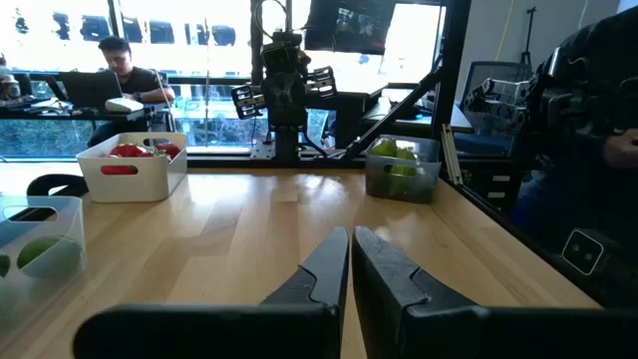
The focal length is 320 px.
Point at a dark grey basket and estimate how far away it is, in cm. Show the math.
Pixel: (409, 188)
Endpoints: (366, 165), (438, 172)
Size in pixels = sqrt((438 - 366)**2 + (172 - 165)**2) = 72 px
Real size ~ 13.0 cm
Depth = focal length * real size / size in pixels = 320 * 13.0 / 72 = 57.8 cm
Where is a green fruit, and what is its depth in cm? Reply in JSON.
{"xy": [384, 149], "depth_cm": 65.7}
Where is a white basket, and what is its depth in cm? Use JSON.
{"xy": [147, 185], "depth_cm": 55.6}
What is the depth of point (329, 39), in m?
1.120
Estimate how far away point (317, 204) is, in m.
0.584
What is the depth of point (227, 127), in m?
3.447
